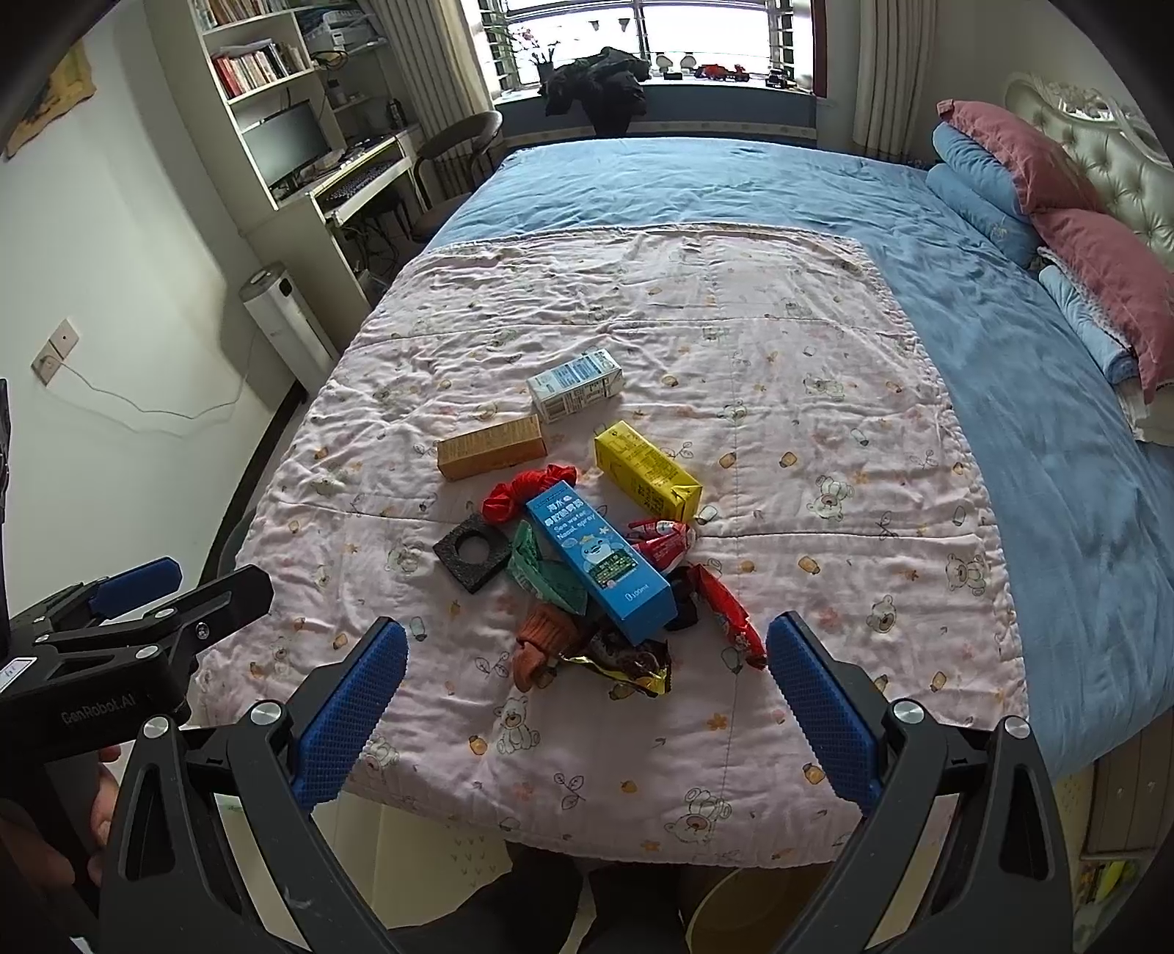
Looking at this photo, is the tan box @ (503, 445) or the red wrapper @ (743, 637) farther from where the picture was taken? The tan box
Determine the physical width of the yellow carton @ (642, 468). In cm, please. 5.7 cm
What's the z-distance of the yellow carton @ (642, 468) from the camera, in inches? 17.3 in
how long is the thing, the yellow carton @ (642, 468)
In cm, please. 12.6 cm
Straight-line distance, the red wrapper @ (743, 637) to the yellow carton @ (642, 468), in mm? 187 mm
